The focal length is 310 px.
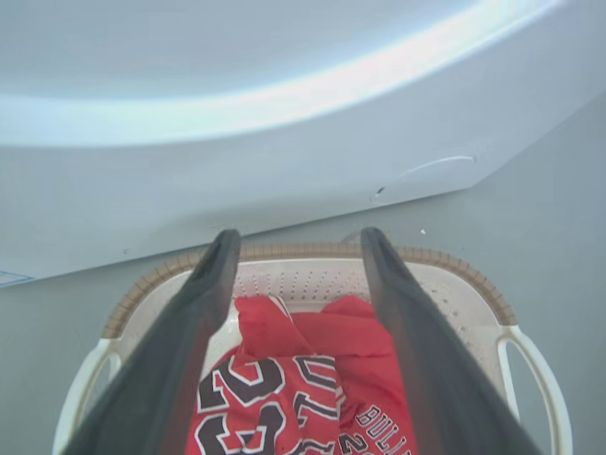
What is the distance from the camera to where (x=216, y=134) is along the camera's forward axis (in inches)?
7.17

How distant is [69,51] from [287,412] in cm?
25.7

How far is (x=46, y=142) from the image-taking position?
158 mm

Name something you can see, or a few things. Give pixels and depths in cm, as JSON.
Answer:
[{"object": "washing machine", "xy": [222, 157], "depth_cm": 20.3}, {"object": "clothes", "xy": [298, 379], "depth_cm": 24.4}]

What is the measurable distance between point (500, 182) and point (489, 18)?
360 mm

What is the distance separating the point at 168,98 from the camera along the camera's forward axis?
0.168 m

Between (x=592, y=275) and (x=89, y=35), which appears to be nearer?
(x=89, y=35)

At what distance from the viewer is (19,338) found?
350 millimetres

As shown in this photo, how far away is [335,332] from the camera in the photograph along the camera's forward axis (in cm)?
31.6

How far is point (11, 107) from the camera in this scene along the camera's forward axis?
145mm

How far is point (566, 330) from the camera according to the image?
0.379m

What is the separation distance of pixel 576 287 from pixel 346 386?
1.149 feet

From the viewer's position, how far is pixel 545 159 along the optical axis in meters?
0.470

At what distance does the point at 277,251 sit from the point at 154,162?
11.0 cm

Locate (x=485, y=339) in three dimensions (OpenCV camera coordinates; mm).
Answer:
(156, 96, 262)

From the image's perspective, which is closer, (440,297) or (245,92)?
(245,92)

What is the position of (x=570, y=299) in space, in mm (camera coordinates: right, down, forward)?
(355, 96, 392)

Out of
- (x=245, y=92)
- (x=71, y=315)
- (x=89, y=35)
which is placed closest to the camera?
(x=89, y=35)
